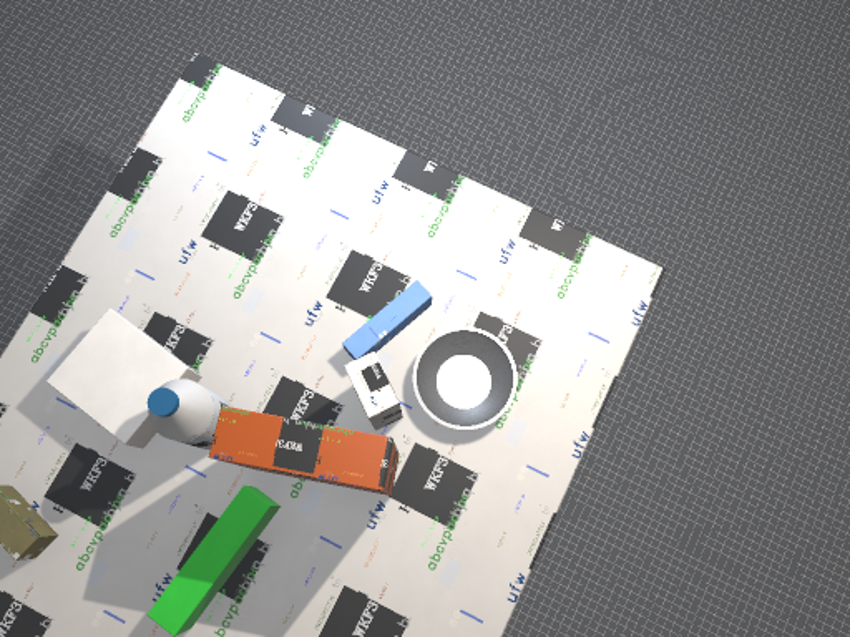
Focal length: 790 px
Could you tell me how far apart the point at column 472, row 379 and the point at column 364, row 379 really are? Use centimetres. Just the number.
19.0

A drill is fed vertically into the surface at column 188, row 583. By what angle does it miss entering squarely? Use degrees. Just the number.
0

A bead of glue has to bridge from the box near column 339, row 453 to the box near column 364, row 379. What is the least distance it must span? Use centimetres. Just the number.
2.4

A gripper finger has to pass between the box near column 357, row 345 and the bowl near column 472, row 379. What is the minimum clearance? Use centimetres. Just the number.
3.9

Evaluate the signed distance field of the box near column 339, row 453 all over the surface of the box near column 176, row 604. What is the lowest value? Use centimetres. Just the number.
2.1

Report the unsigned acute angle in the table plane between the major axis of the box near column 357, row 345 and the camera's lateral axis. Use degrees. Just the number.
41

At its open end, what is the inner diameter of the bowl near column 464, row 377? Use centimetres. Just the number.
12.3

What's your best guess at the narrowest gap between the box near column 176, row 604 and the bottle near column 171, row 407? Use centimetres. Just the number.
6.8

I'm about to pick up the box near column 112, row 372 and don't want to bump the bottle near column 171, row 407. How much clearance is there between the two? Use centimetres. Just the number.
1.3

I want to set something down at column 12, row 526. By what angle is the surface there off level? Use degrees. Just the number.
1

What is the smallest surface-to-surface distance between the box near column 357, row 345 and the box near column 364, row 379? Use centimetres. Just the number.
1.8

